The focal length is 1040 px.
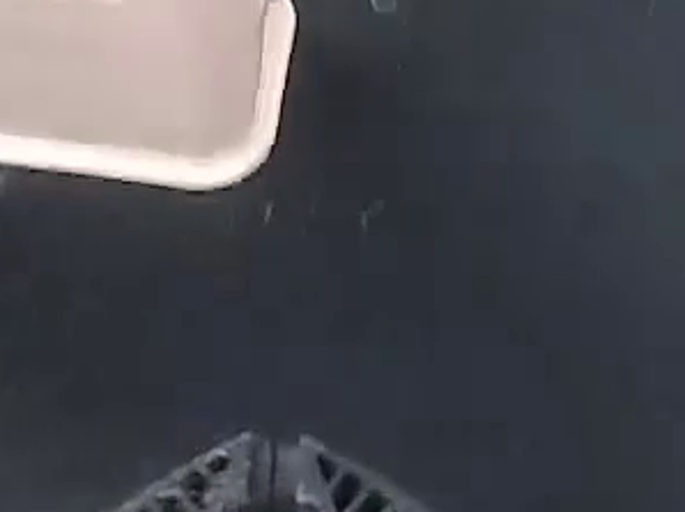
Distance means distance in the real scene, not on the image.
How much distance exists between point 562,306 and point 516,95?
57mm

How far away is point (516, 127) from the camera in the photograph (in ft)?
0.812

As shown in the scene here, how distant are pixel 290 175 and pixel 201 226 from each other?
2.4 cm

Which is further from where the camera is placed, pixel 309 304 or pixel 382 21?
pixel 382 21

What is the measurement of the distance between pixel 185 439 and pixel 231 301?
3.2 cm

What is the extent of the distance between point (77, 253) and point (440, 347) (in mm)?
80

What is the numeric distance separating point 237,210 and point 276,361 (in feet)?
0.124

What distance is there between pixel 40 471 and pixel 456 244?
0.099 m

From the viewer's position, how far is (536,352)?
0.717 ft

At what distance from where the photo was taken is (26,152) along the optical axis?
235mm

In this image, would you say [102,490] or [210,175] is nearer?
[102,490]

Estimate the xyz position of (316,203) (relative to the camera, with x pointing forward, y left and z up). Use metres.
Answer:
(0.234, 0.006, 0.012)

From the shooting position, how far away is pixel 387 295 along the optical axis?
8.78 inches

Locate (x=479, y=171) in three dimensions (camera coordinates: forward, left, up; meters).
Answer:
(0.241, -0.031, 0.020)

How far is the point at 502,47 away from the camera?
0.260 m

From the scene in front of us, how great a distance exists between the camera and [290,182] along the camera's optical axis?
236mm

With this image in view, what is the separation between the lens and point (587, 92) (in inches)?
10.00

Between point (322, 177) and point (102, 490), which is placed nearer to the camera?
point (102, 490)

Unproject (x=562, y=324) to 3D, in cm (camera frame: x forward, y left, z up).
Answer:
(22.2, -4.7, -1.5)

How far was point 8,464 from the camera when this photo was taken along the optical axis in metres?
0.200

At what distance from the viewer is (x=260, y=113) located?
24.5 centimetres
